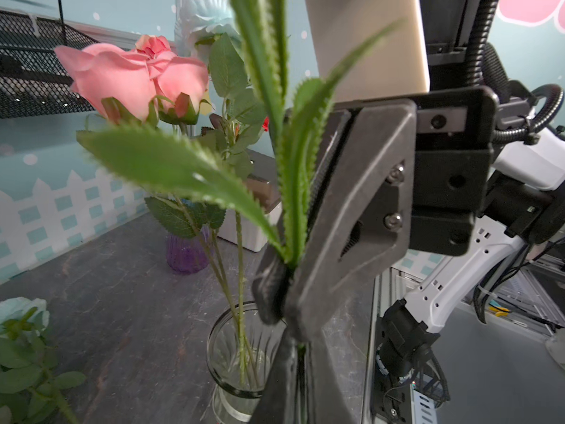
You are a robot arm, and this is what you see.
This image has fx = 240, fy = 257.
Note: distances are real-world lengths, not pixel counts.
Straight-line distance, point 270,399 to point 21,94: 0.488 m.
The segment joining point 511,174 and point 202,13 has a length of 0.406 m.
Point 560,187 has a depth from the camera of 0.282 m.
As the crow flies, point 160,64 to point 560,187 is 0.488 m.
The camera depth at point 21,94 is 0.345 m.
Along the camera's viewing axis, point 202,13 is 0.207 m out.
From the camera's viewpoint, the farther of point 511,174 and point 160,64 is point 511,174.
Point 440,198 lies at roughly 0.104 m from the camera.
